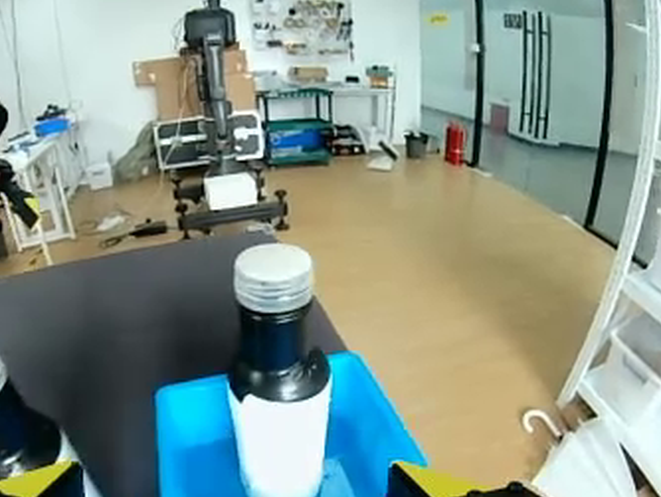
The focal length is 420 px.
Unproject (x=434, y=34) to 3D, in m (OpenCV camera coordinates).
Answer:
(1.250, -2.440, 4.217)

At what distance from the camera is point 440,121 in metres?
4.554

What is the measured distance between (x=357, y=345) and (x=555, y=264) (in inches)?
60.68

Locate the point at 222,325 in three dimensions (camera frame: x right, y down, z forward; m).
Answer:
(-0.130, 0.092, 0.488)

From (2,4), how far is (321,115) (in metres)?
3.522

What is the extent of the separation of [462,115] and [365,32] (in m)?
1.363

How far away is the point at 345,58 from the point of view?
14.070 feet

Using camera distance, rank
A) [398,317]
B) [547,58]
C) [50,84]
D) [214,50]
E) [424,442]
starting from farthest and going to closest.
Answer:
[50,84] > [547,58] > [214,50] > [398,317] > [424,442]

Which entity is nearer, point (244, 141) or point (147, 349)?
point (147, 349)

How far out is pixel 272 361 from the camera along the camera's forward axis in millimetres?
212

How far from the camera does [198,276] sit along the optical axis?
23.36 inches

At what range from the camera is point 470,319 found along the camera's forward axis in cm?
185.6

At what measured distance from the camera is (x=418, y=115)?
15.895 ft

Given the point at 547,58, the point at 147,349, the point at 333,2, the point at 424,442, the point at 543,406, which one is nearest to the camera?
the point at 147,349

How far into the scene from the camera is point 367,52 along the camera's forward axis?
433.2 centimetres

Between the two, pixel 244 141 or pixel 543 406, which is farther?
pixel 244 141

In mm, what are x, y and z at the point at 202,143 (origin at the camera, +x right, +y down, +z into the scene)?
(-1029, -908, 3336)

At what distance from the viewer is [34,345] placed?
16.93 inches

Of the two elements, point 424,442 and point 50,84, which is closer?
point 424,442

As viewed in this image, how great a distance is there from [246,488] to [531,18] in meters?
4.041

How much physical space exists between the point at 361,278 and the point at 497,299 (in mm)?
716

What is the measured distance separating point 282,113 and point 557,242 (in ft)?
9.235

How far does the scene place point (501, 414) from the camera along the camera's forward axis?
1.347 m
